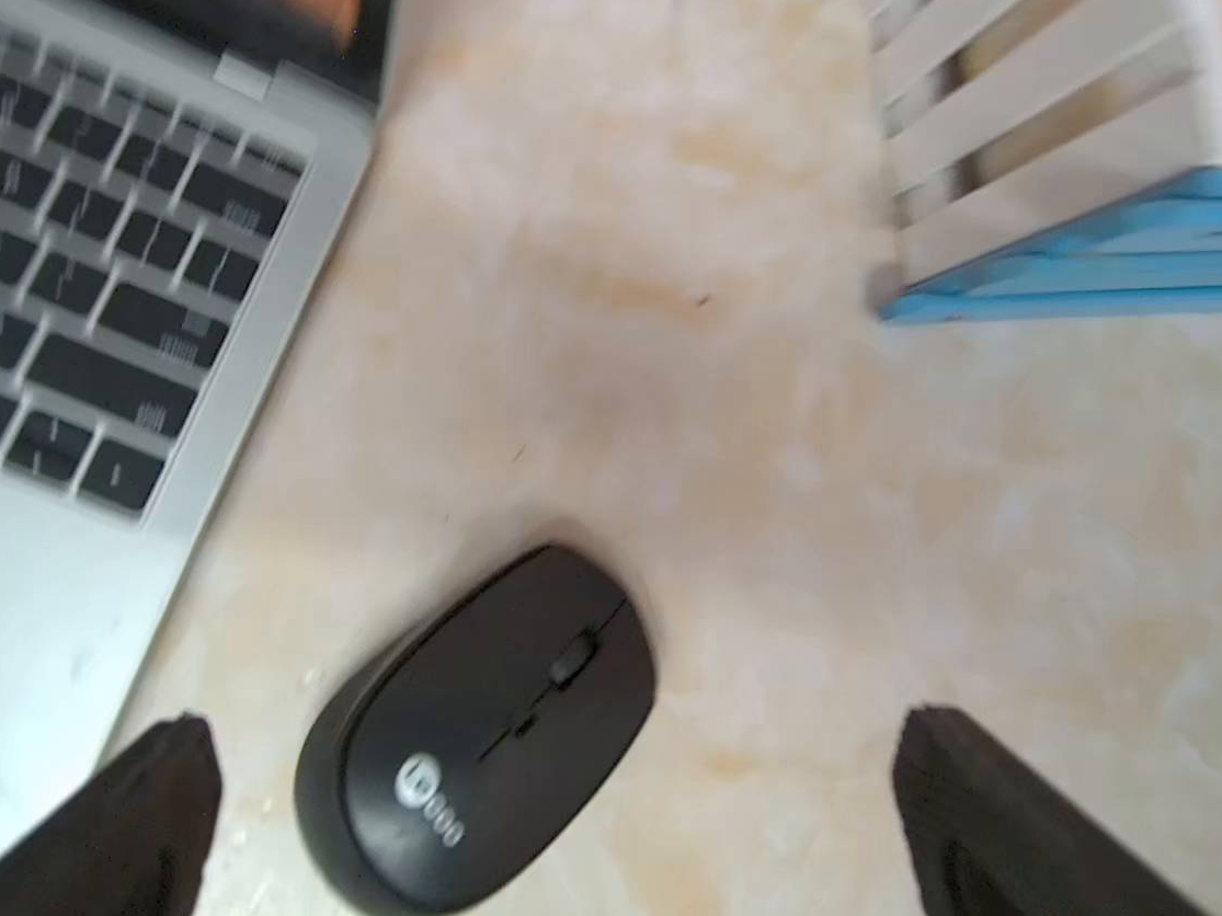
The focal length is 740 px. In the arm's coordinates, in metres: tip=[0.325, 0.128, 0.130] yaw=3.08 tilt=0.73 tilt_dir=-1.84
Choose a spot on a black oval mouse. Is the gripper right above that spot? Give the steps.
Black oval mouse: pixel (480, 743)
Spot straight below the gripper: (486, 670)
Error right in the image ~ -0.001 m
Error up in the image ~ -0.015 m
Image right, in the arm's axes = (cos(yaw), sin(yaw)) = (cos(3.08), sin(3.08)) = (-0.998, 0.062)
Image up, in the arm's axes = (-sin(yaw), cos(yaw)) = (-0.062, -0.998)
Move = error right * image right + error up * image up = -0.001 * (-0.998, 0.062) + (-0.015) * (-0.062, -0.998) = (0.002, 0.015) m
New position = tip + move = (0.325, 0.128) + (0.002, 0.015) = (0.327, 0.143) m
Distance to move = sqrt(0.002**2 + 0.015**2) = 0.015 m
Lined up (within 0.02 m)? 0.015 < 0.02, so yes
